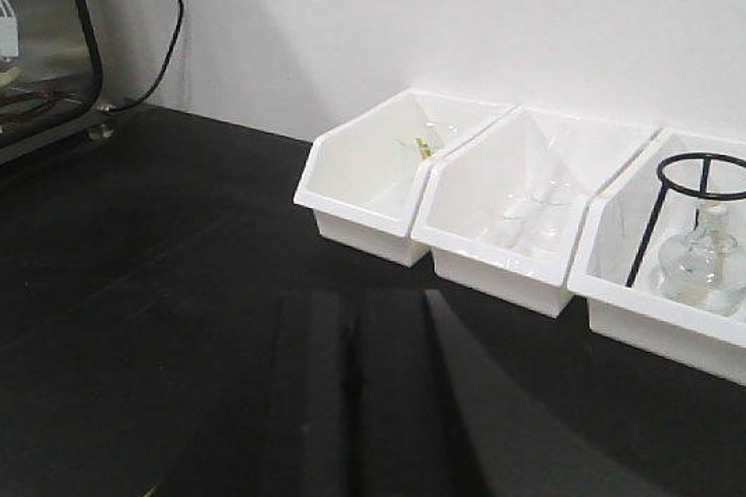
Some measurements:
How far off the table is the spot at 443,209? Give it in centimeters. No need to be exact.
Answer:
7
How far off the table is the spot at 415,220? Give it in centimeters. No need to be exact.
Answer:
7
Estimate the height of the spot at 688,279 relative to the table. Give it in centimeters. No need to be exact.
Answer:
3
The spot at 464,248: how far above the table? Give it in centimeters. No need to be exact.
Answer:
6
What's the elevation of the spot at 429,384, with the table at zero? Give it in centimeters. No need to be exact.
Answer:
33
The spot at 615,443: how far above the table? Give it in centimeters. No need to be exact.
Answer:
0
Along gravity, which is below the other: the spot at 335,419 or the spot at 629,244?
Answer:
spot at 629,244
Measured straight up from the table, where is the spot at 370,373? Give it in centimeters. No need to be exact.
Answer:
34
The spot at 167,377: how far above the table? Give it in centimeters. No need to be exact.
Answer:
0
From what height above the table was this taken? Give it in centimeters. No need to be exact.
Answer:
40
